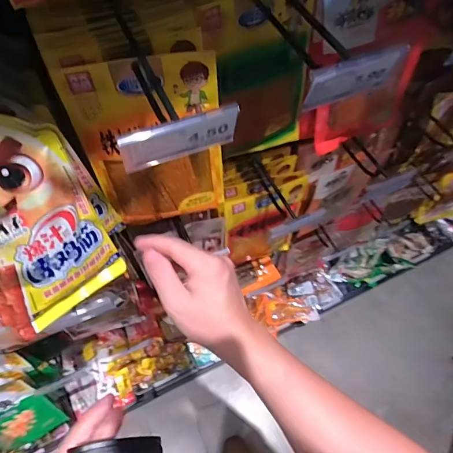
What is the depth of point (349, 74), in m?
0.331
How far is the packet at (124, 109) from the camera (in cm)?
46.5
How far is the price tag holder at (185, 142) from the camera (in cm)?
30.2
